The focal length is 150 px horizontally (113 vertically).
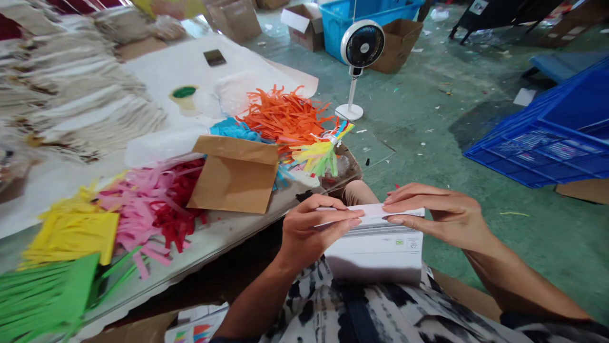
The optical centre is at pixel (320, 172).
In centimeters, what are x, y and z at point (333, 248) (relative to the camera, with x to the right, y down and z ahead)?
(2.1, 16.5, 24.5)

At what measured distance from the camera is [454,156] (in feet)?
4.483

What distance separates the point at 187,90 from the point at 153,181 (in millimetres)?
453

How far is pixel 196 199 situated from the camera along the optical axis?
0.346m

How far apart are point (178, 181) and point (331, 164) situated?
368 mm

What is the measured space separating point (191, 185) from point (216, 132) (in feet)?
0.726

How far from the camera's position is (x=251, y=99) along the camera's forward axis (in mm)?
500

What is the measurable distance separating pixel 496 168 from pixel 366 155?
113.8cm

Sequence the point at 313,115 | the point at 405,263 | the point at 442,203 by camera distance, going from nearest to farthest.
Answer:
the point at 442,203 < the point at 405,263 < the point at 313,115

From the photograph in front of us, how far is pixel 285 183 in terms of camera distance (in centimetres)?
37.6

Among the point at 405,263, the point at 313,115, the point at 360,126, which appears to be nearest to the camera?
the point at 405,263

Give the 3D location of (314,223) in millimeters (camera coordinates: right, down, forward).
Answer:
(-7, 84, 189)

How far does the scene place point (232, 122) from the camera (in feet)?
1.570

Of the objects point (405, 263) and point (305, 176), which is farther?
point (305, 176)

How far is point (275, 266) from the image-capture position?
0.667ft

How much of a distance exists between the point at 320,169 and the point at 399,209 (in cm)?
21.2

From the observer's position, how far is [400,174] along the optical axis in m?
1.264

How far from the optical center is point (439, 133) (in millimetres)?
1450

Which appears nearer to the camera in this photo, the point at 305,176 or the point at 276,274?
the point at 276,274

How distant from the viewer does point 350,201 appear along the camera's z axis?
0.658m

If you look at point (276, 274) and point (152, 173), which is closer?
point (276, 274)

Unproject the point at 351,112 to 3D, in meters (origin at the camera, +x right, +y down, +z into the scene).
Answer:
(0.319, -0.790, 1.504)

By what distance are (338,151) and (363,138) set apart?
0.493 meters
